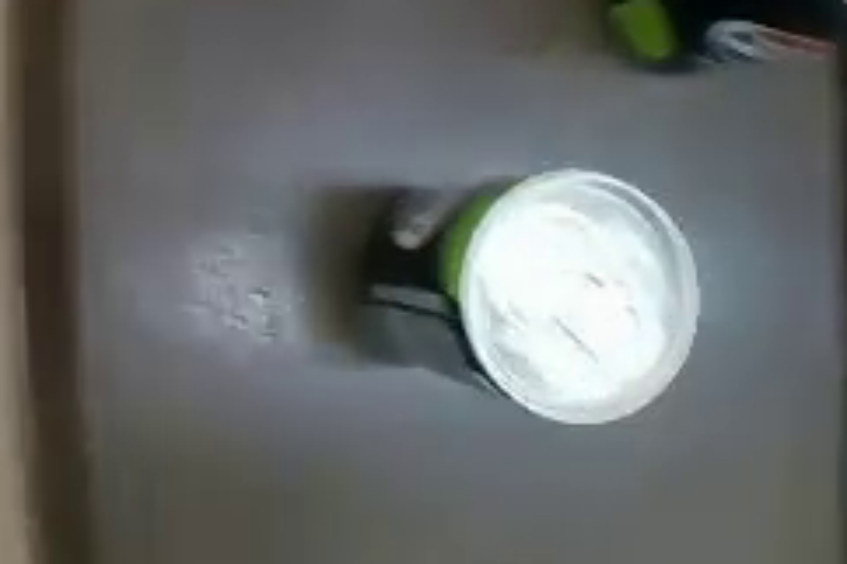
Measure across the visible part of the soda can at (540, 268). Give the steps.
Actual size ~ 4.8 cm
Endpoints: (493, 389), (578, 174)
Size in pixels = sqrt((578 - 493)**2 + (389 - 174)**2) = 231 px
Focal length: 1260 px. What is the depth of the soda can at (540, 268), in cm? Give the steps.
Distance = focal length * actual size / size in pixels = 1260 * 4.8 / 231 = 26.2 cm
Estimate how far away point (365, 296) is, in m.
0.358
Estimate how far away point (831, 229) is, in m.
0.426
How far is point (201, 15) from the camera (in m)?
0.333
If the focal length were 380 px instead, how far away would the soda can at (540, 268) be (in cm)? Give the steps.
Distance = focal length * actual size / size in pixels = 380 * 4.8 / 231 = 7.9 cm
